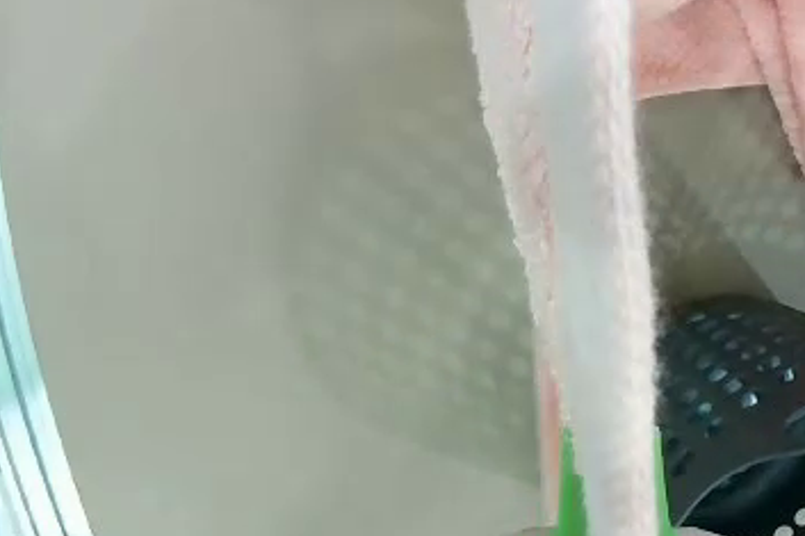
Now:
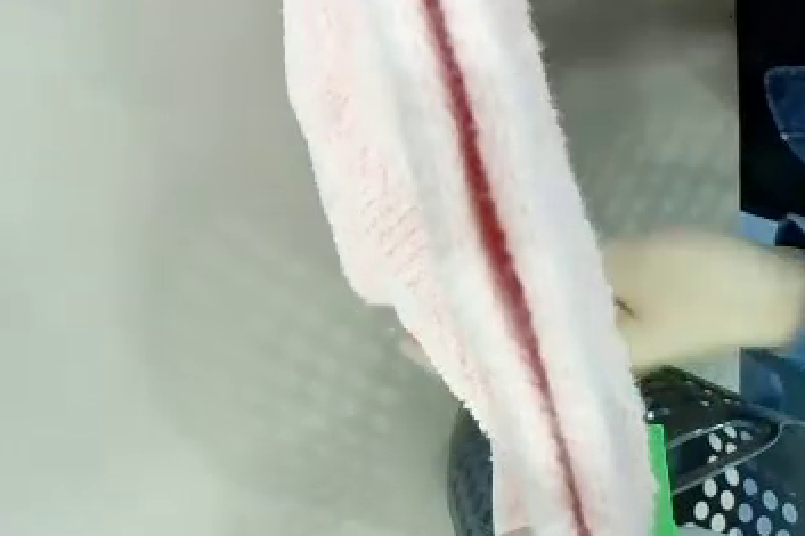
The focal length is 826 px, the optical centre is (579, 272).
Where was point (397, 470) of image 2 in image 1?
[530, 418]
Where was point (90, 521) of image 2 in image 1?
[199, 458]
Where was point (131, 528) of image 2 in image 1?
[243, 467]
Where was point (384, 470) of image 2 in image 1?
[516, 418]
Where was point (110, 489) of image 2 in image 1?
[225, 424]
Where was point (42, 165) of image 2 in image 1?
[176, 78]
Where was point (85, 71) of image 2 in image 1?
out of view
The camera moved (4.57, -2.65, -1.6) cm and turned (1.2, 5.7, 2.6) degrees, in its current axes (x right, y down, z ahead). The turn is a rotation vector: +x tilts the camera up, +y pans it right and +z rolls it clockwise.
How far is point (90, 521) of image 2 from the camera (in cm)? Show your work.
In image 1: (199, 458)
Lens distortion: too large to triangulate
Depth ≈ 48.0 cm
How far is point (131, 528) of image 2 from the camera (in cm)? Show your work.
In image 1: (243, 467)
Lens distortion: too large to triangulate
Depth ≈ 49.4 cm
